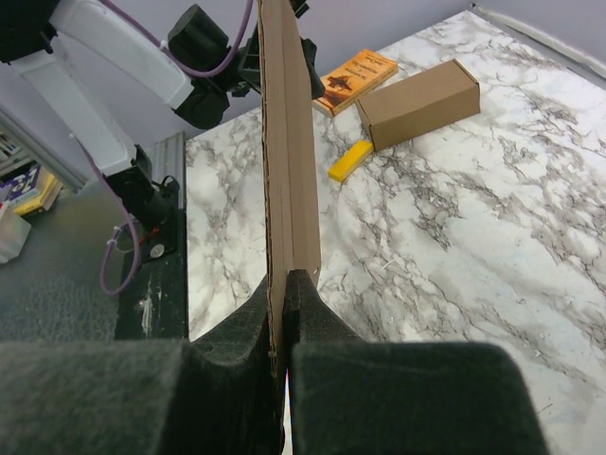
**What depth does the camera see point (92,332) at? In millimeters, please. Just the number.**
605

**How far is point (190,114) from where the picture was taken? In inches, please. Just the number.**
22

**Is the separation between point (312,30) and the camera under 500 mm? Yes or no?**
no

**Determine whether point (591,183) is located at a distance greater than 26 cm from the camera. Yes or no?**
yes

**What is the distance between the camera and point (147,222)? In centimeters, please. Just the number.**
68

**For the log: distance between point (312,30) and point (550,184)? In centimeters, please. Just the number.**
58

